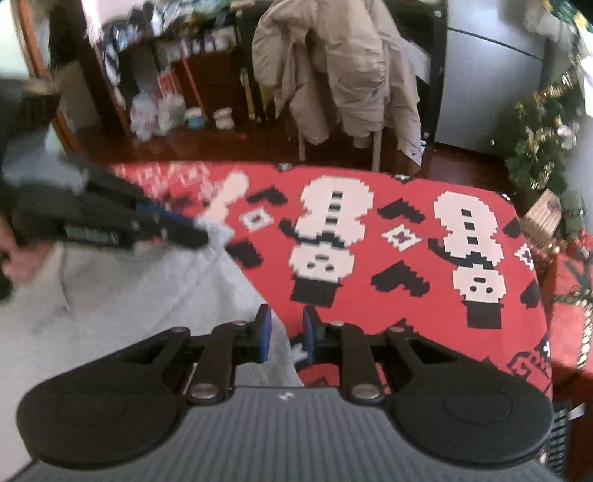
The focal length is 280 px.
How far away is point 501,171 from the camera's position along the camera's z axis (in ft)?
3.333

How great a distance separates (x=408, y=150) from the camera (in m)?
0.809

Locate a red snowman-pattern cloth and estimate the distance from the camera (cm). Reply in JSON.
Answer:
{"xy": [378, 241], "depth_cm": 21.2}

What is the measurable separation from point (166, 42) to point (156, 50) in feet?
1.944

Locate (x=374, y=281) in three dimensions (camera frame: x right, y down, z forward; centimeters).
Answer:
(6.4, 2.7, 18.8)

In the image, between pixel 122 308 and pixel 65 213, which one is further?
pixel 122 308

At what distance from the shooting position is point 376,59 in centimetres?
58.3

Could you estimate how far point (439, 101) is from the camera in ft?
3.274

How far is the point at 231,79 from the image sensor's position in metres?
1.412

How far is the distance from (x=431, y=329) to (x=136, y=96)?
2353 mm

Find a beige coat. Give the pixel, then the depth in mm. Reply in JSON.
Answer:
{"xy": [334, 67], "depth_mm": 669}

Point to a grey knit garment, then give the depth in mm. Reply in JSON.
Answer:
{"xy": [130, 297], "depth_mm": 189}

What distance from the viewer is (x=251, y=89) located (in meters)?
1.327

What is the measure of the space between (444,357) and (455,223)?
0.190 metres

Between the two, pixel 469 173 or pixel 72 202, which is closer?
pixel 72 202

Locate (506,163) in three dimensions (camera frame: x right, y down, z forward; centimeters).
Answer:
(88.6, -32.0, 79.2)

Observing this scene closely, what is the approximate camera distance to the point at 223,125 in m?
1.555

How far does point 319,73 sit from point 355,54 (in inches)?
10.03

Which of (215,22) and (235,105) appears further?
(235,105)

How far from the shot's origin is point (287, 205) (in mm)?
255
